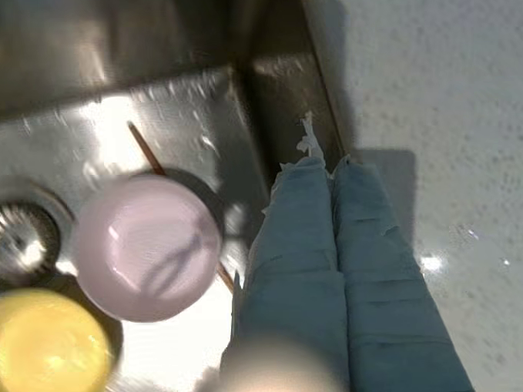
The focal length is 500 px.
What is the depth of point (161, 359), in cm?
44.5
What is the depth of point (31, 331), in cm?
38.9
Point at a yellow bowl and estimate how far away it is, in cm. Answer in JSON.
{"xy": [31, 364], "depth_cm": 39.0}
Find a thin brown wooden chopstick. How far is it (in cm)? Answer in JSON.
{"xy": [138, 137], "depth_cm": 44.4}
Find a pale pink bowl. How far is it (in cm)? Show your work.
Location: (148, 239)
Edges: (125, 180), (167, 318)
Size in the image = √((167 - 125)² + (318 - 180)²) = 144 px
Physical size ≈ 12.2 cm
Distance from the camera = focal length × physical size / size in the image = 500 × 12.2 / 144 = 42.4 cm
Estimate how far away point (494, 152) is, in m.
0.265
